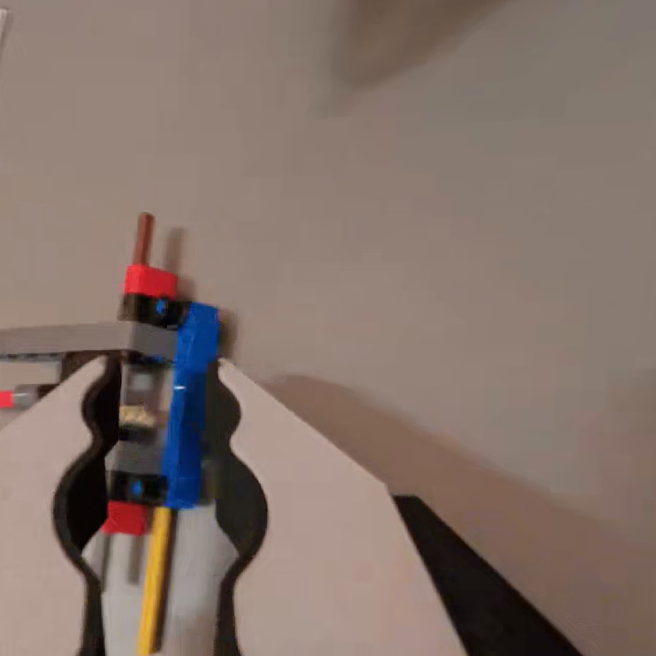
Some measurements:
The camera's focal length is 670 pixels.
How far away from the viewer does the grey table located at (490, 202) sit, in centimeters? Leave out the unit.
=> 19.7
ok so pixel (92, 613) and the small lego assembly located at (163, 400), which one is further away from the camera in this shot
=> small lego assembly located at (163, 400)
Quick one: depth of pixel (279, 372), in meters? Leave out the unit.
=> 0.185
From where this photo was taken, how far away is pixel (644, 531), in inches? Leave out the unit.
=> 6.6
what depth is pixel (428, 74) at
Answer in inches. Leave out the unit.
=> 8.3
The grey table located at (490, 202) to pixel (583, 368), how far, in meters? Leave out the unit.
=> 0.049
